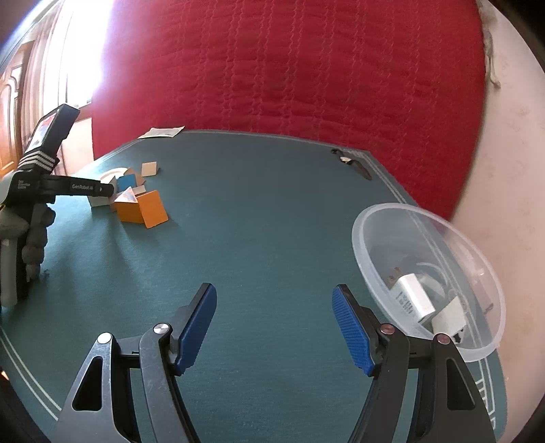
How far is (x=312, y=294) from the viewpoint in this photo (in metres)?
0.173

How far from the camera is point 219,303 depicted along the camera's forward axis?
0.513ft

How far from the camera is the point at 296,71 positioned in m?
0.511

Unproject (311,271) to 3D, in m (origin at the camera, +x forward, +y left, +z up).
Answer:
(0.195, -0.037, -0.039)

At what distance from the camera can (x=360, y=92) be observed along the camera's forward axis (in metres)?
0.518

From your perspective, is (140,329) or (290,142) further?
(290,142)

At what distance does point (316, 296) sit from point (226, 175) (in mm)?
258

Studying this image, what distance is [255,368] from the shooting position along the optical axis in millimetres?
118

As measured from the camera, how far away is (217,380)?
0.352 feet

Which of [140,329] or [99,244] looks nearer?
[140,329]

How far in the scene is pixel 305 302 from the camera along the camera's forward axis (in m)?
0.165

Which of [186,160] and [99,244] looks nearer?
[99,244]

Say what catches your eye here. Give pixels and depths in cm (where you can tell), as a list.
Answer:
- white charger (412, 300): 13.9 cm
- clear bowl (426, 239)

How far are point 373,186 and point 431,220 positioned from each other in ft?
0.528

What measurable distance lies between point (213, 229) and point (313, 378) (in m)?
0.180

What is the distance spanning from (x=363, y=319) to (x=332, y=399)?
0.077 meters

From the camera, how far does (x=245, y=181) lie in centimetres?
33.2

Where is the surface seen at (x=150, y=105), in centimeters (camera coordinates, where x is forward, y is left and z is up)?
(59.5, 46.9, 47.9)
